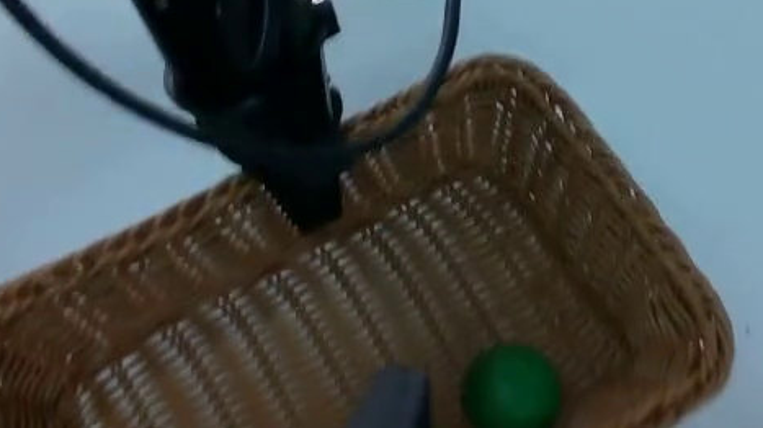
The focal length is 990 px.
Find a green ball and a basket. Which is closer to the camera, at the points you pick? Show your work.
Green ball: pixel (512, 383), depth ~ 44.7 cm
Basket: pixel (167, 378), depth ~ 49.2 cm
Depths: 44.7 < 49.2
Closer: green ball
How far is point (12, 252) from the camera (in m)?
0.587
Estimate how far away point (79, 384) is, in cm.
48.7
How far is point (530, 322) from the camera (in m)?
0.520
